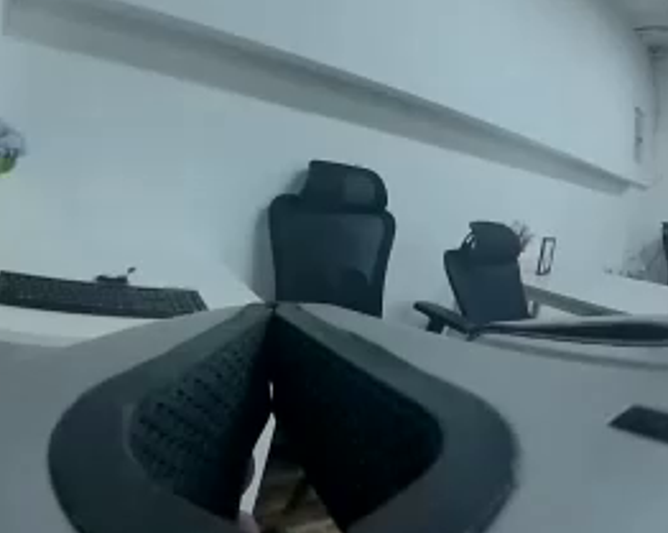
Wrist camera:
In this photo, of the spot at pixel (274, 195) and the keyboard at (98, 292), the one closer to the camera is the keyboard at (98, 292).
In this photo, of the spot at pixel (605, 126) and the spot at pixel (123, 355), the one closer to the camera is the spot at pixel (123, 355).
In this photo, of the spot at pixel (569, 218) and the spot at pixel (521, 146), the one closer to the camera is the spot at pixel (521, 146).
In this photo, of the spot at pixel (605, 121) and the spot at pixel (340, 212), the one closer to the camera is the spot at pixel (340, 212).
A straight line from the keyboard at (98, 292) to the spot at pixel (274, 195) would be 0.76 metres long.
